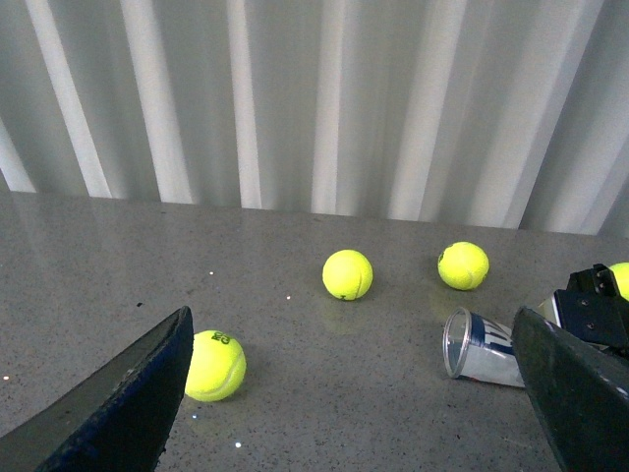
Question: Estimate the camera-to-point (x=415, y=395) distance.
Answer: 407 millimetres

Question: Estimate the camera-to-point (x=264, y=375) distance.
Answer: 418 millimetres

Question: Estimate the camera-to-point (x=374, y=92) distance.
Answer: 631 millimetres

